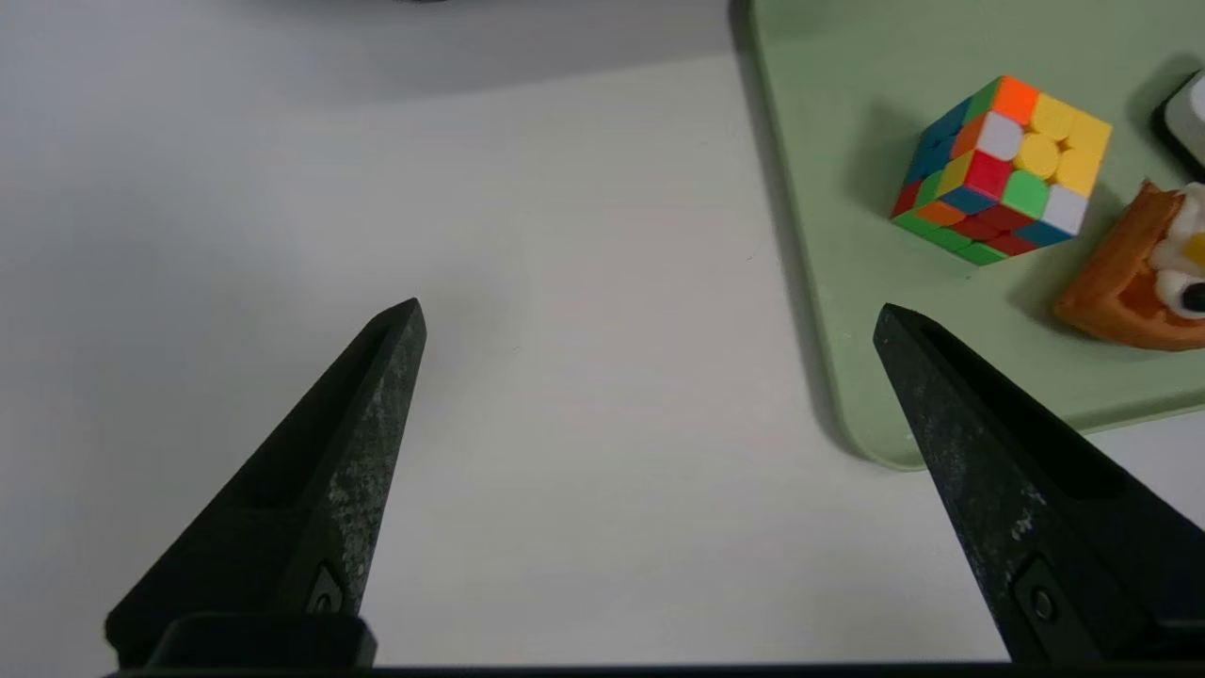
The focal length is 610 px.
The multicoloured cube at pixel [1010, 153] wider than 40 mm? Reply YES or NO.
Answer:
YES.
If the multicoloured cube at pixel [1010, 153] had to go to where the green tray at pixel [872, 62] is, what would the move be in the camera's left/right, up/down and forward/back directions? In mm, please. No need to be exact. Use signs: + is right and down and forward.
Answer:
(-31, -67, +61)
